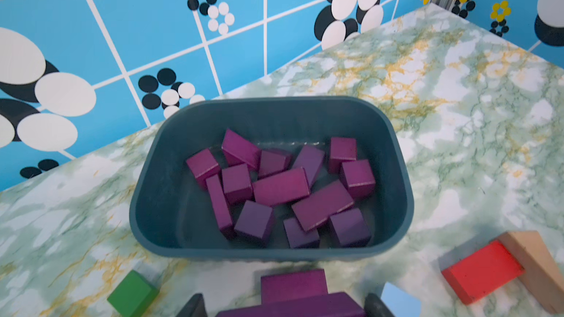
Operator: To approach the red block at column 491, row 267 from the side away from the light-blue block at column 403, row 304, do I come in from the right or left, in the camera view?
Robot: Right.
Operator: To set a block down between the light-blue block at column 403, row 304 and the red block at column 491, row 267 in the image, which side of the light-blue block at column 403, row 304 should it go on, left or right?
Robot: Right.
